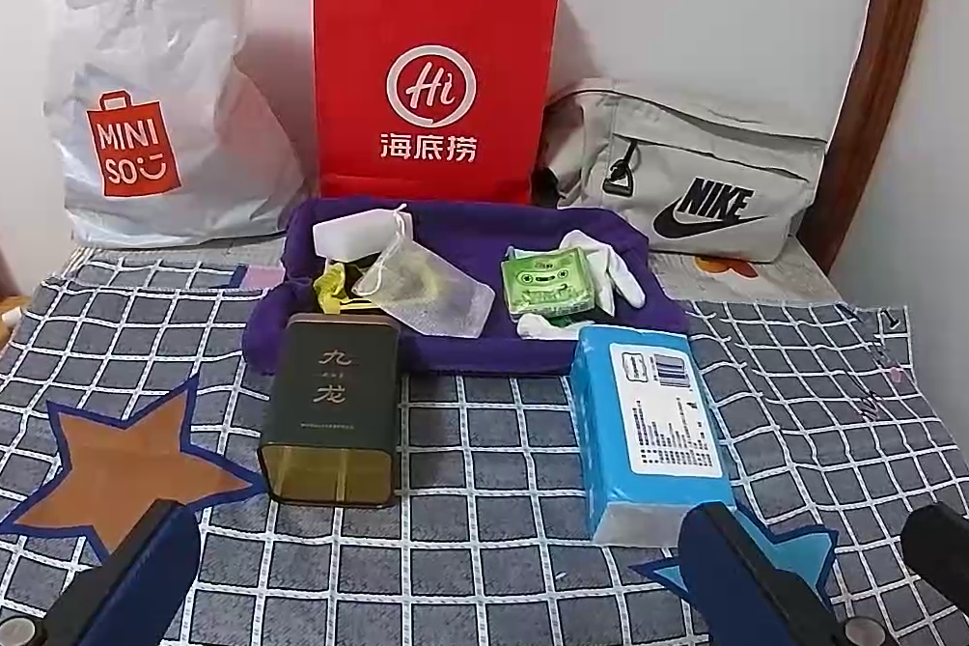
### If someone blew on the grey Nike bag located at (x=699, y=170) from the side facing away from the middle of the photo, which way would it drift in the image, left or right?
(A) right (B) left
B

### Using only one horizontal arrow key, which one, left or right, walks a crosshair from the blue tissue pack located at (x=651, y=433) onto the white block located at (x=358, y=229)?
(A) left (B) right
A

